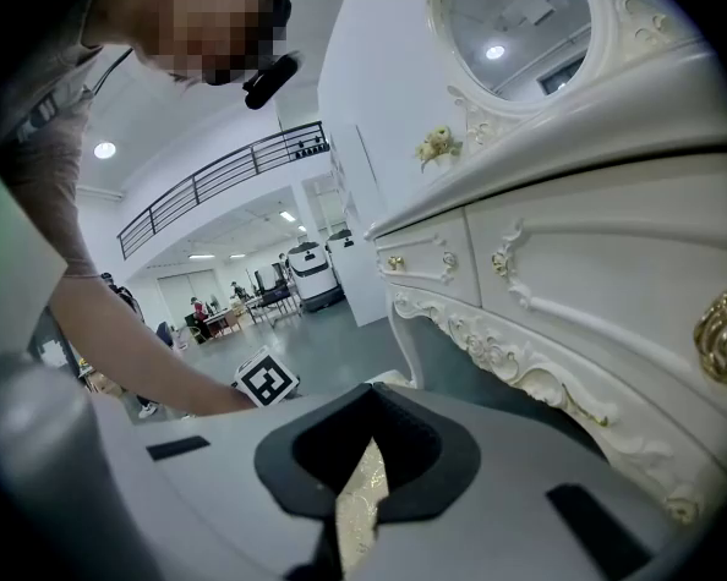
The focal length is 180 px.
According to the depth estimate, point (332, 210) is 4.4 m from the camera.
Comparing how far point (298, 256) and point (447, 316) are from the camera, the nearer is point (447, 316).
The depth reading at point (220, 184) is 3.1 m.
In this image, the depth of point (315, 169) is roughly 3.3 m.
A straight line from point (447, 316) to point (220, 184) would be 4.9 m long.
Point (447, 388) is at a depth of 0.8 m.
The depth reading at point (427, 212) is 0.2 m.
